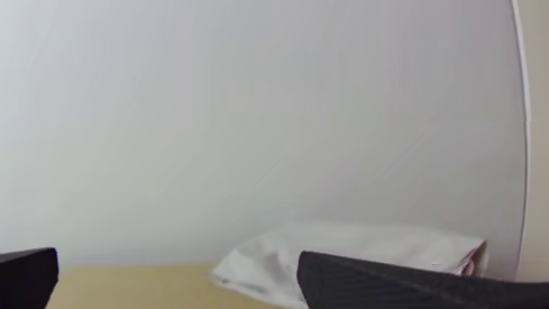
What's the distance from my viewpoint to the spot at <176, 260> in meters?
It's 0.594 metres away.
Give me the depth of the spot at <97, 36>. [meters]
0.545 metres from the camera.
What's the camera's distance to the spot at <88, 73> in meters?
0.549 metres.
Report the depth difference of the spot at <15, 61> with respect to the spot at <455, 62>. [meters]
Around -0.081 metres, I think.
